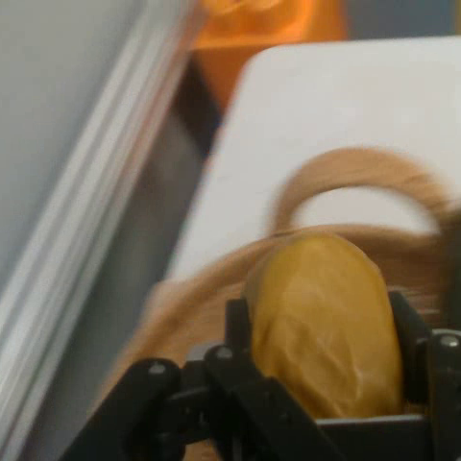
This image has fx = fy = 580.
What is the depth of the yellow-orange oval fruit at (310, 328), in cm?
15.6
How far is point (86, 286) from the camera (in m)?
0.580
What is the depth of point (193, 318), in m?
0.369
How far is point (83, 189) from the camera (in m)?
0.593
